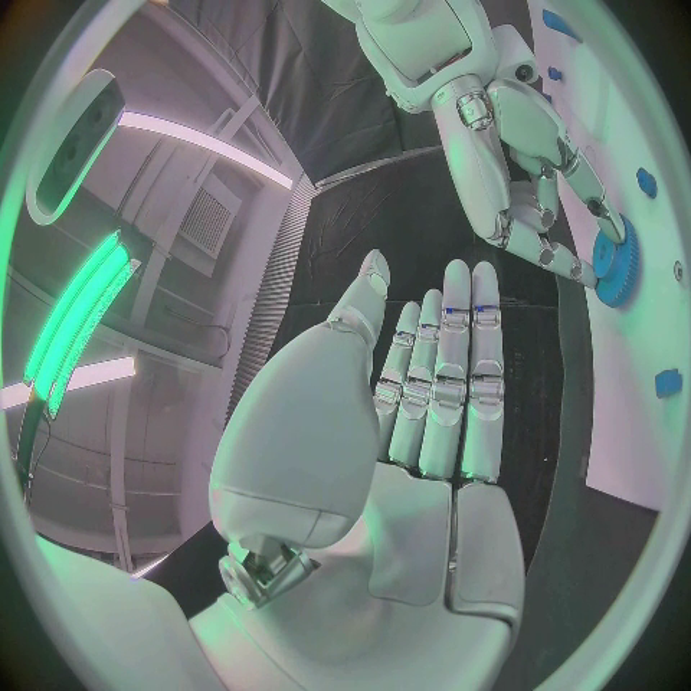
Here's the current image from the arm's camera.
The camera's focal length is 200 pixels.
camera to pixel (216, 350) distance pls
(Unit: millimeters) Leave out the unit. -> 1644
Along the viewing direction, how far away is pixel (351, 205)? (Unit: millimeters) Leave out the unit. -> 1074
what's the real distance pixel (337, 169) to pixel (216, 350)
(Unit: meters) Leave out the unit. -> 1.657
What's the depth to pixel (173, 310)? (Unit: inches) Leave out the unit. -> 53.5
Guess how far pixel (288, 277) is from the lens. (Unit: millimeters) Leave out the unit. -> 1283
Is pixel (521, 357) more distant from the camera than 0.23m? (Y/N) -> Y
